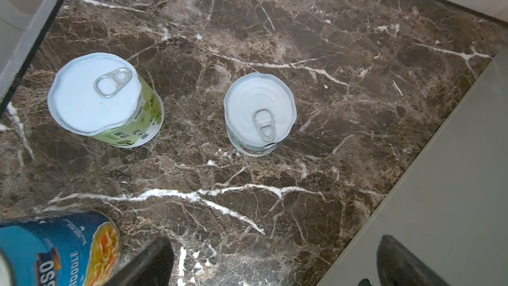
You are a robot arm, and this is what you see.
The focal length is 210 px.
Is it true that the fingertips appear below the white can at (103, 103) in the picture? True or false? True.
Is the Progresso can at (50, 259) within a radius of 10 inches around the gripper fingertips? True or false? true
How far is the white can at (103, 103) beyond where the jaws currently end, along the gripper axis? Depth-wise, along the approach, the white can at (103, 103) lies in front of the fingers by 11.9 centimetres.
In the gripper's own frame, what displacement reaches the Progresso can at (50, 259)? The TCP reaches the Progresso can at (50, 259) after a tool-frame translation of 14.6 centimetres left, 4.3 centimetres down and 2.7 centimetres forward.
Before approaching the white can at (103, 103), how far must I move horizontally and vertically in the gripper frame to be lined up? To line the gripper up with the white can at (103, 103) in its own frame, it should move 15.3 centimetres left and 2.6 centimetres up.
